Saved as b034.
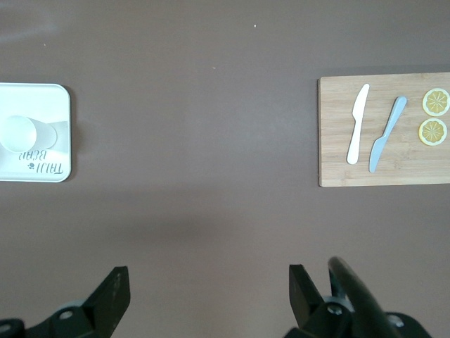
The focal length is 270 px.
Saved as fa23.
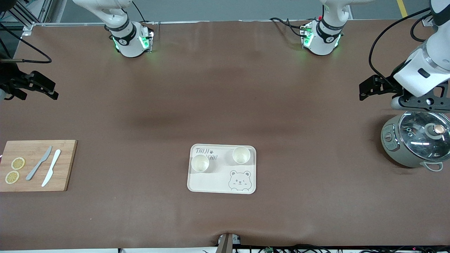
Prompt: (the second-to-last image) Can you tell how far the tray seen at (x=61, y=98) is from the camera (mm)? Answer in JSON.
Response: {"estimate_mm": 605}

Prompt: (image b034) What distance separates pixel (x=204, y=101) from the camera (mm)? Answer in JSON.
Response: {"estimate_mm": 605}

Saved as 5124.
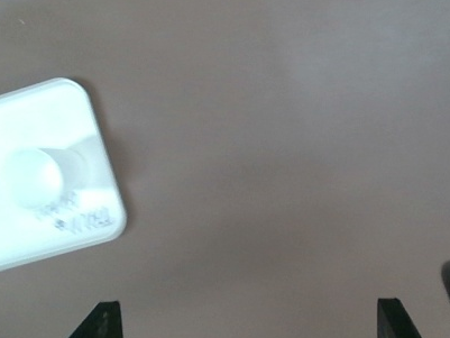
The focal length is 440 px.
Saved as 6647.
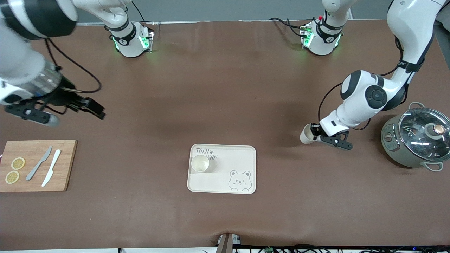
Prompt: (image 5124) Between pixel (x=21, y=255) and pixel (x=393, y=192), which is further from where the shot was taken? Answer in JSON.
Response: {"estimate": "pixel (x=21, y=255)"}

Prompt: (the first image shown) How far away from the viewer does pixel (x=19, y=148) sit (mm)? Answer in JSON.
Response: {"estimate_mm": 540}

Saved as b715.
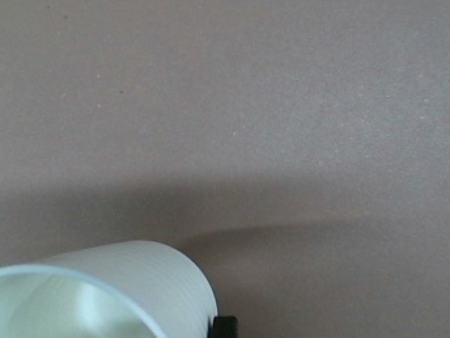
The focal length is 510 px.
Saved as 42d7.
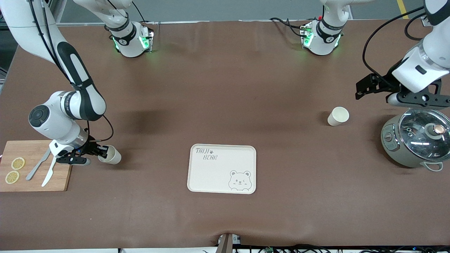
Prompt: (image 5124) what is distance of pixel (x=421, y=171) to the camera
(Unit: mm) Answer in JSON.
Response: {"estimate_mm": 523}

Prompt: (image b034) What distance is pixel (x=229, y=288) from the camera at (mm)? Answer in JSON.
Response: {"estimate_mm": 635}

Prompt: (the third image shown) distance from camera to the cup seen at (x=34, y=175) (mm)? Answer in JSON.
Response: {"estimate_mm": 542}

